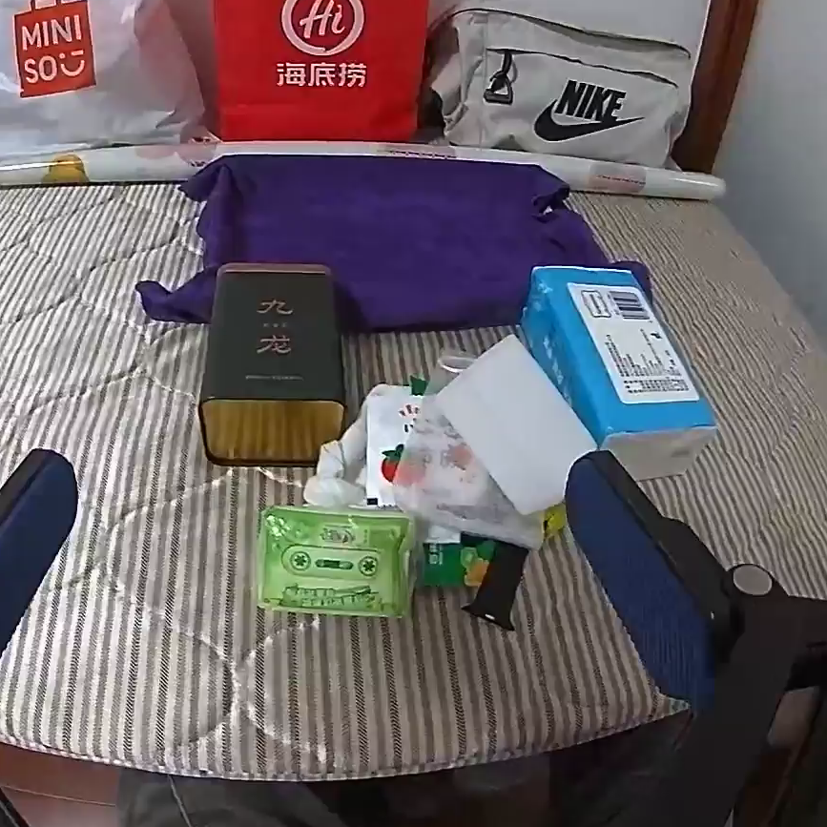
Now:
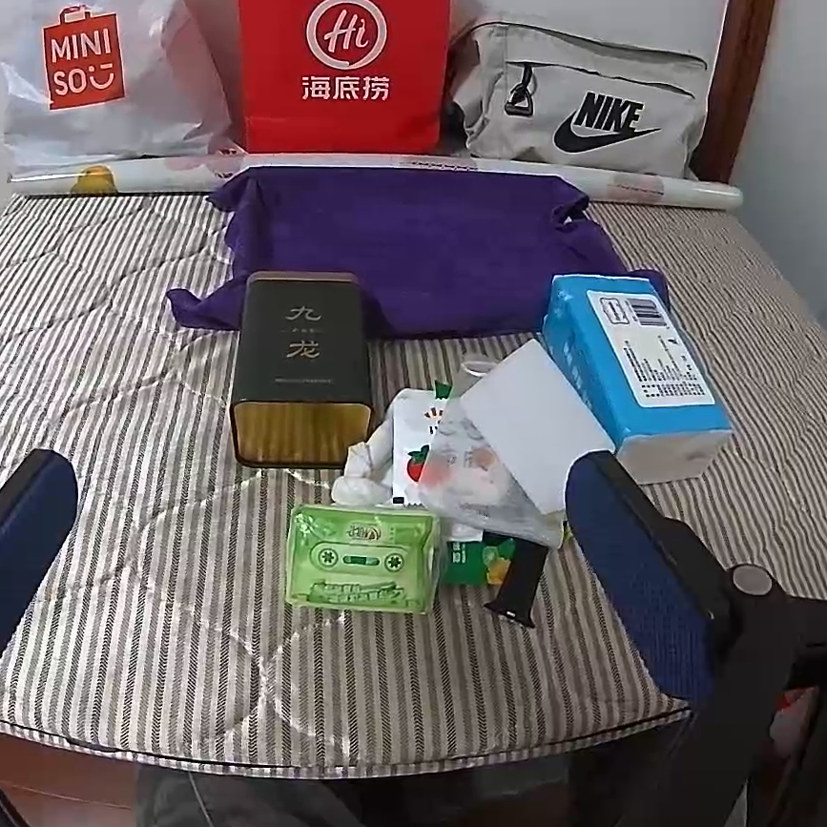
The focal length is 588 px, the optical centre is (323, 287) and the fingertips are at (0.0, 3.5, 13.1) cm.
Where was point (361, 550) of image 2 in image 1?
[334, 553]
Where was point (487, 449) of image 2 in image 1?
[464, 448]
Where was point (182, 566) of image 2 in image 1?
[152, 569]
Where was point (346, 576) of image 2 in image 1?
[320, 580]
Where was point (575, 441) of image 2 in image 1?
[556, 439]
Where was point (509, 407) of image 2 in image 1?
[488, 404]
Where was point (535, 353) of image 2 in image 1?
[514, 347]
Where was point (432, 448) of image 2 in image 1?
[407, 447]
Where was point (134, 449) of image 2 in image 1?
[102, 447]
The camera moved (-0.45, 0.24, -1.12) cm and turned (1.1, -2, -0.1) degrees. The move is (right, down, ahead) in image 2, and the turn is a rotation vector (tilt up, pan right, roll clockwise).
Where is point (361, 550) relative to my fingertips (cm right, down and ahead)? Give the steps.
Same point in image 1: (334, 553)
Lens distortion: noticeable, but triangulation still works here
Without the rotation = (334, 553) rotated by (-1.1, 2, 0.1) degrees = (354, 567)
Disparity in y = 567 - 550 = 17 px
Pixels from centre = 567 - 287 = 280 px
Depth = (focal length * move down - pixels from centre * move ahead) / disparity = (588 * 0.24 - 280 * (-1.12)) / 17 = (141.12 - (-313.6)) / 17 = 454.72 / 17 = 26.7 cm
Right of the camera: about 1.9 cm
Down from the camera: about 12.9 cm
Offset = (right, down, depth) - fingertips = (1.9, 12.9, 26.7) - (0.0, 3.5, 13.1) = (1.9, 9.4, 13.6) cm
Between the fingers? no
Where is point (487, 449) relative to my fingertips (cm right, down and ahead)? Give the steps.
Same point in image 1: (464, 448)
Lens distortion: too large to triangulate
Estimated depth: about 29.6 cm
Right of the camera: about 8.8 cm
Down from the camera: about 8.6 cm
Offset = (right, down, depth) - fingertips = (8.8, 8.6, 29.6) - (0.0, 3.5, 13.1) = (8.8, 5.1, 16.5) cm
Between the fingers? no
